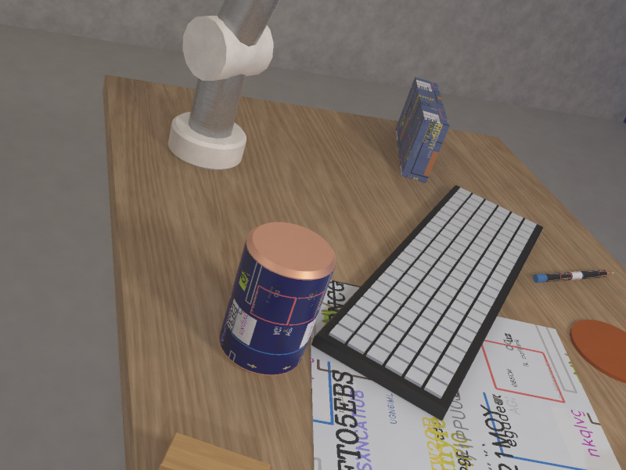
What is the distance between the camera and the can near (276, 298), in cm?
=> Approximately 54.9 centimetres.
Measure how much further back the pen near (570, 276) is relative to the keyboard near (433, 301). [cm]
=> Approximately 14.9 centimetres.
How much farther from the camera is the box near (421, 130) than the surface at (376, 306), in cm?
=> Approximately 26.5 centimetres.
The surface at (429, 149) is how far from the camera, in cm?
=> Approximately 97.4 centimetres.
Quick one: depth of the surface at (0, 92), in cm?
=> Approximately 233.3 centimetres.
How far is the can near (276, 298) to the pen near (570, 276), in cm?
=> Approximately 47.3 centimetres.
